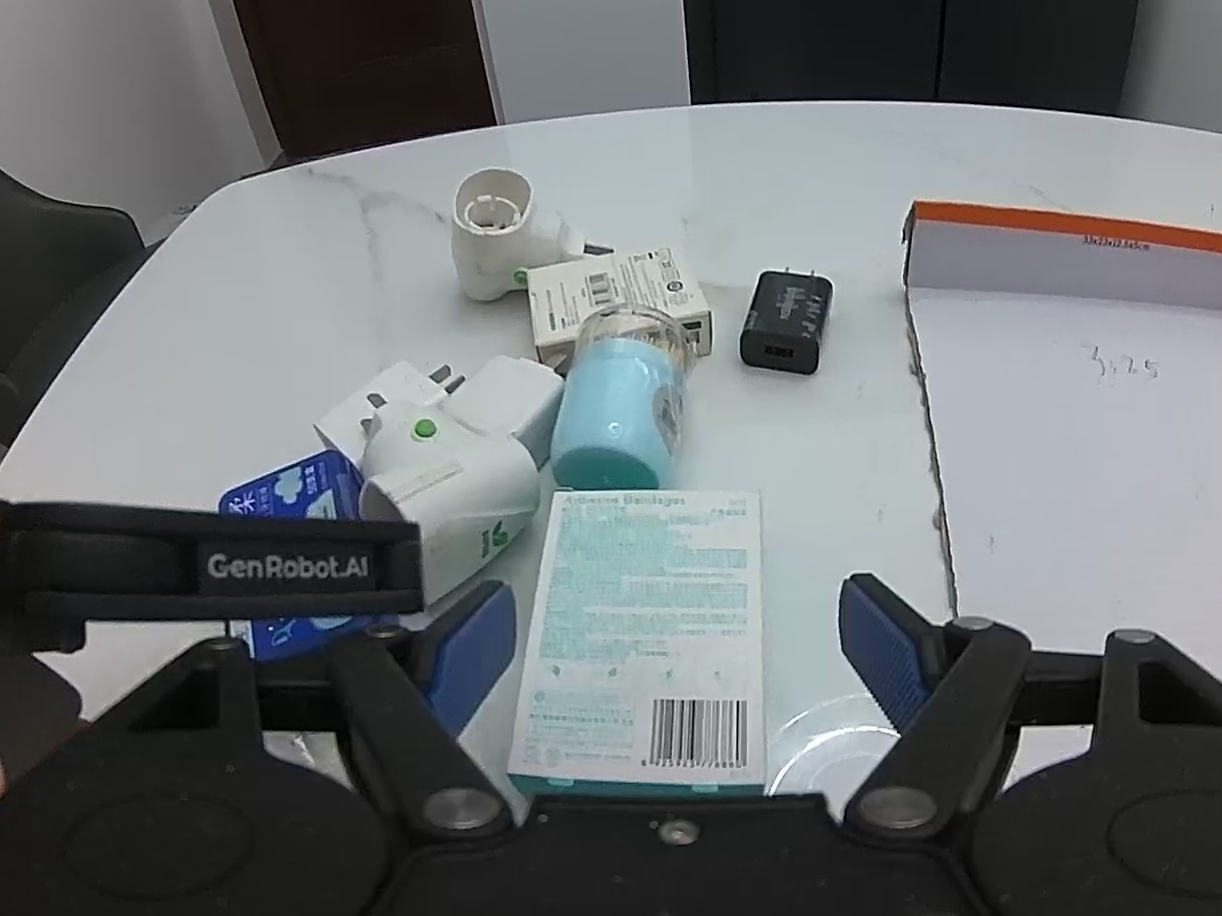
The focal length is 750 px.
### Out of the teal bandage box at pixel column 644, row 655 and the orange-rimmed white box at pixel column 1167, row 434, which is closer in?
the teal bandage box

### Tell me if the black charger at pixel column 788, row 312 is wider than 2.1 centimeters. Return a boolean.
true

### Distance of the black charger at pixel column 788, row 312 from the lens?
about 32.1 centimeters

